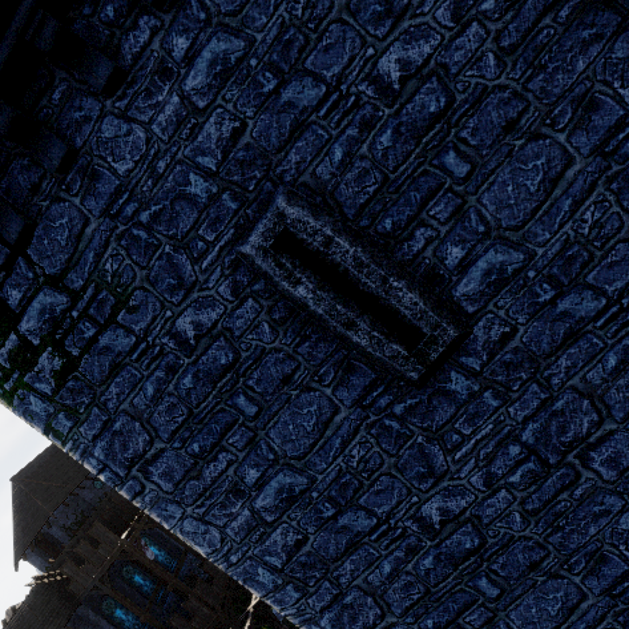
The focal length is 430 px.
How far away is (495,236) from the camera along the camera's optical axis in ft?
14.6

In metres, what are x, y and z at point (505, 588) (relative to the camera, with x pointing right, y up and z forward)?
(2.23, -3.21, 5.51)

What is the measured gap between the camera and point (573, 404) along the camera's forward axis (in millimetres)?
4873

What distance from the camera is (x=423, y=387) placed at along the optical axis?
16.1 ft

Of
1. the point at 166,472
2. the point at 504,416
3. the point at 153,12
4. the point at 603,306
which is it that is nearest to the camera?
the point at 153,12

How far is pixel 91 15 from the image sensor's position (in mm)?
4050

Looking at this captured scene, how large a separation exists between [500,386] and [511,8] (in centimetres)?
375

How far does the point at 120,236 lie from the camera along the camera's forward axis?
4.64 metres

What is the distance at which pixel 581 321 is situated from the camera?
463cm

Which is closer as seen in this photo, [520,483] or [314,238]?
[314,238]

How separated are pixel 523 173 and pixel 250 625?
77.3 feet

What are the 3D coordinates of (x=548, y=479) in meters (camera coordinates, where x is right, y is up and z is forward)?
(2.57, -1.81, 5.11)

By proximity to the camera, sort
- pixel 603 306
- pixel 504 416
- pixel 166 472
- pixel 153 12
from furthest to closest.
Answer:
1. pixel 166 472
2. pixel 504 416
3. pixel 603 306
4. pixel 153 12

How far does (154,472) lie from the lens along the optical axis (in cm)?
540

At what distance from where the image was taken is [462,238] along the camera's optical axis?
14.7 ft

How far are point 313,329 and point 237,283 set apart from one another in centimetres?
99

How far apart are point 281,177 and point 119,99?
1.95 meters

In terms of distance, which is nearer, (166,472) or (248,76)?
(248,76)

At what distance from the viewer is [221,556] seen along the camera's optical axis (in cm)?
573

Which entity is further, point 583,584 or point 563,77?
point 583,584

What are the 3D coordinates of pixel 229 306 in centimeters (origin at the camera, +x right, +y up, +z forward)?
(-98, 10, 479)

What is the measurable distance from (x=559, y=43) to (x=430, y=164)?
154 centimetres

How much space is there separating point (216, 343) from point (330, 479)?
2119 mm
